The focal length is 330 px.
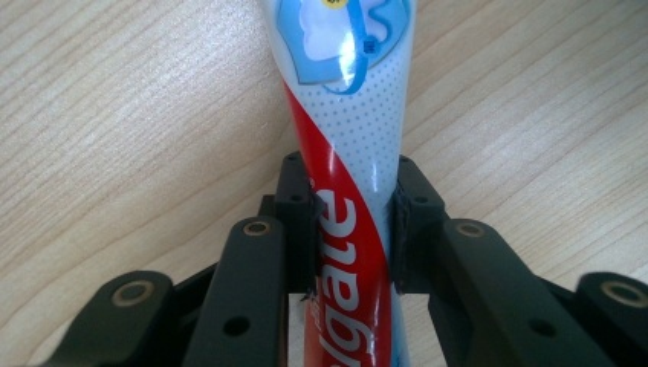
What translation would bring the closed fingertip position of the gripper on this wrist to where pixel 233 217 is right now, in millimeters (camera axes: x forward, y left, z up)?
(5, 42, -10)

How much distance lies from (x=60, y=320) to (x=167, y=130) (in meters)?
0.08

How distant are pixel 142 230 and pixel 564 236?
161 mm

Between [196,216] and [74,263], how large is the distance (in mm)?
46

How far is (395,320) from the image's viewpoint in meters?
0.09

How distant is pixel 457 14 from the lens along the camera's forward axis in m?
0.10

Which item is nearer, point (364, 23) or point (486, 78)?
point (364, 23)

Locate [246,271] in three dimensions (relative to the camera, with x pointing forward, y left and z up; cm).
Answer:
(6.2, 1.4, -1.6)

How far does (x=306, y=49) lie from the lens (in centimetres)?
7.3

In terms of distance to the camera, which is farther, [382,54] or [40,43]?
[40,43]

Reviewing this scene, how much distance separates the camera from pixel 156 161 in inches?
4.25

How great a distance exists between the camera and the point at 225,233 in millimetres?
118

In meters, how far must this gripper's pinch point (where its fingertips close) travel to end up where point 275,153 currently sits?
0.03

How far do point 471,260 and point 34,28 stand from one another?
0.425 feet

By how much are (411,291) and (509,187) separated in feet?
0.22

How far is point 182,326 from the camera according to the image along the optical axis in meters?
0.06

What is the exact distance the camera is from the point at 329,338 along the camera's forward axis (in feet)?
0.30

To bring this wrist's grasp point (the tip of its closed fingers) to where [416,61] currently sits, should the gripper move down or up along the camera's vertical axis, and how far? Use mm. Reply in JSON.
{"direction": "up", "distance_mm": 42}

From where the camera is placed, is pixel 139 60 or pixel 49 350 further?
pixel 49 350

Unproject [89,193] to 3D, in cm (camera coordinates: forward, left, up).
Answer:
(10.9, 7.8, -0.3)

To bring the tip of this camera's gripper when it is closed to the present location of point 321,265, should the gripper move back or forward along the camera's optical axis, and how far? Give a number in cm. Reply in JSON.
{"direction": "back", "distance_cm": 2.4}

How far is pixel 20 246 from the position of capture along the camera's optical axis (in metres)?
0.11

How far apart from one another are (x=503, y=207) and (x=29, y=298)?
0.18 meters

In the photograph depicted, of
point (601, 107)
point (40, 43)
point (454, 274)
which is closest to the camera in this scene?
point (454, 274)

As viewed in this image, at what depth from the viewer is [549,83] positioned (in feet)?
0.38

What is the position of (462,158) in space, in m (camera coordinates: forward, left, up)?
(0.119, -0.049, 0.009)

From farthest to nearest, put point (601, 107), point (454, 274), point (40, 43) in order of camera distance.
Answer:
point (601, 107)
point (40, 43)
point (454, 274)
